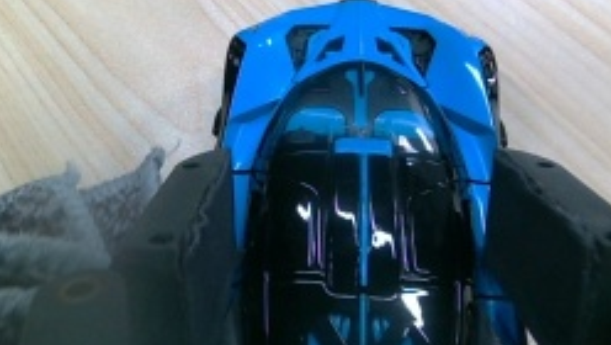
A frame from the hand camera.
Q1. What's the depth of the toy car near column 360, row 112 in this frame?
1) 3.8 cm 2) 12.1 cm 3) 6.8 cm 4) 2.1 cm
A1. 2) 12.1 cm

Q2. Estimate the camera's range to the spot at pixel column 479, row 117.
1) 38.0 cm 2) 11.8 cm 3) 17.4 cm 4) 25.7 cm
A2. 2) 11.8 cm

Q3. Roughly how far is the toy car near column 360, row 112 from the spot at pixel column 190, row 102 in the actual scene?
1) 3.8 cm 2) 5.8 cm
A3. 2) 5.8 cm

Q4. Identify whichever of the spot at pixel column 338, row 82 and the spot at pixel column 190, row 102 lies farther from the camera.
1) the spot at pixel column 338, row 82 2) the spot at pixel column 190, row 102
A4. 2) the spot at pixel column 190, row 102

